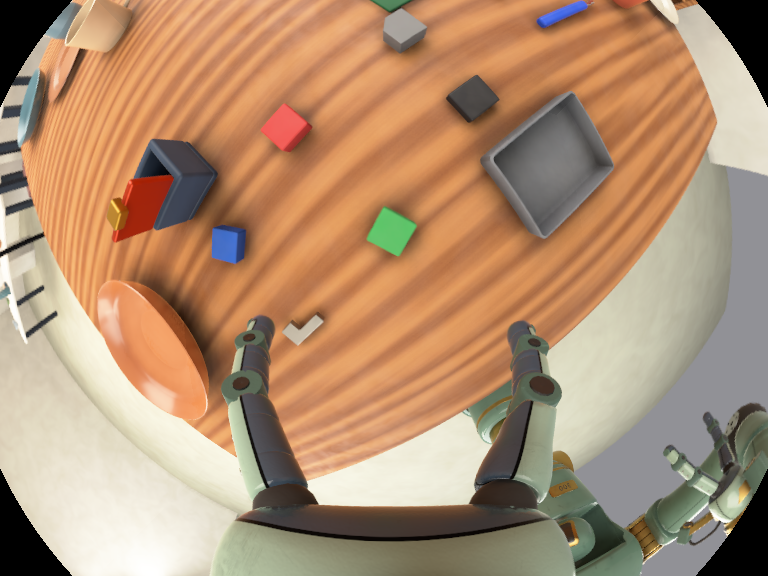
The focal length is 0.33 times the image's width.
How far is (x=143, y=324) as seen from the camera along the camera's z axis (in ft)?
0.965

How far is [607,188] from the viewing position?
21.7 cm

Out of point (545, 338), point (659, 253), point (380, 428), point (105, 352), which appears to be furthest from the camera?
point (105, 352)

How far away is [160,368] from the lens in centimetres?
32.4

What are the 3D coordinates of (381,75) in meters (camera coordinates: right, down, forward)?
(-0.002, -0.203, 0.186)

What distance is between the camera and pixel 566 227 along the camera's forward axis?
0.789 feet

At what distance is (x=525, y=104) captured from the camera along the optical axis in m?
0.190

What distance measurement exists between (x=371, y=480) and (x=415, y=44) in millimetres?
2709

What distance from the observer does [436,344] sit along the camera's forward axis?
0.986ft

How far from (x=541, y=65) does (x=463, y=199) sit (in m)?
0.197

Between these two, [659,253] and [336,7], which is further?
[659,253]

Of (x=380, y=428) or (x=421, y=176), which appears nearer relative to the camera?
(x=421, y=176)

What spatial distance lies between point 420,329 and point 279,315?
168 mm

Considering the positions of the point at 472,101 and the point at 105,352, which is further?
the point at 105,352

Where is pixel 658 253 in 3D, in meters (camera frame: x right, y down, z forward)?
(1.945, -0.244, 1.043)

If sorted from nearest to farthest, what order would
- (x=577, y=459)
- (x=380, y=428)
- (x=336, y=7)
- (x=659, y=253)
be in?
(x=336, y=7) < (x=380, y=428) < (x=659, y=253) < (x=577, y=459)

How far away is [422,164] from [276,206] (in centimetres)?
15.1

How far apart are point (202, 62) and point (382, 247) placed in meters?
0.322

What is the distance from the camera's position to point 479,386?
1.086 ft

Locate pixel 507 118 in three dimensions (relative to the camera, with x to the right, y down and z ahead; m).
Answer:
(0.125, -0.172, 0.198)

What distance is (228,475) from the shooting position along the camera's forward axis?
2.178 meters

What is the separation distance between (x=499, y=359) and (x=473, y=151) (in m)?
0.258

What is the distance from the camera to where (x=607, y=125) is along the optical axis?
18.4 centimetres
